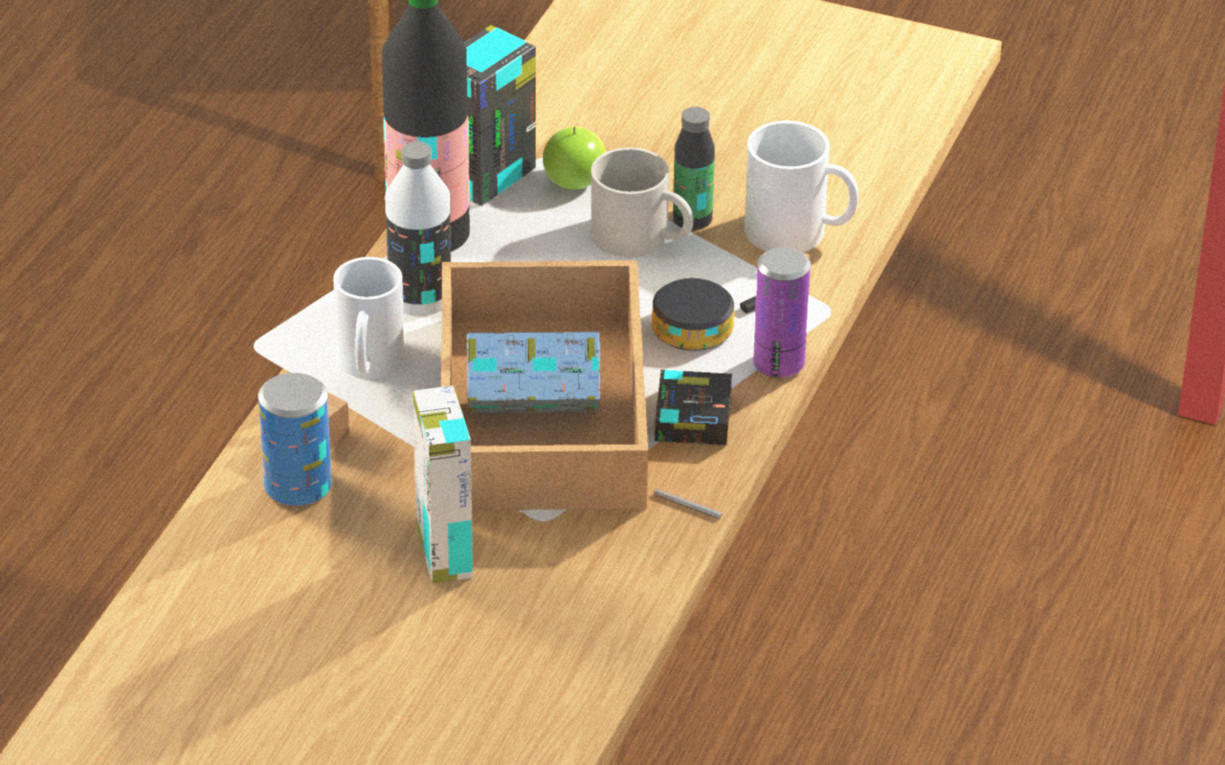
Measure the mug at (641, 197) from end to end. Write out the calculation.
Real size: about 11.5 cm
Opposite edges: (641, 149), (641, 255)
Apparent size = 255 - 149 = 106 px
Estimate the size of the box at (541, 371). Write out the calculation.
Real size: about 13.0 cm
Opposite edges: (467, 373), (599, 371)
Apparent size = sqrt((599 - 467)^2 + (373 - 371)^2) = 132 px
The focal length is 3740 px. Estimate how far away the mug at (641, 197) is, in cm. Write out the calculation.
Depth = focal length * real size / apparent size = 3740 * 11.5 / 106 = 405.8 cm
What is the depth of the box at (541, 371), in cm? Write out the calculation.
Depth = focal length * real size / apparent size = 3740 * 13.0 / 132 = 368.3 cm
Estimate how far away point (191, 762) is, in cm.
337.7
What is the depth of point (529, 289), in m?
3.843
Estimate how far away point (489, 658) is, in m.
3.486
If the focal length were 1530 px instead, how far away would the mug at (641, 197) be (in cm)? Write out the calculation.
Depth = focal length * real size / apparent size = 1530 * 11.5 / 106 = 166.0 cm
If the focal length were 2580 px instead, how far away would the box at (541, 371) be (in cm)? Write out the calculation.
Depth = focal length * real size / apparent size = 2580 * 13.0 / 132 = 254.1 cm
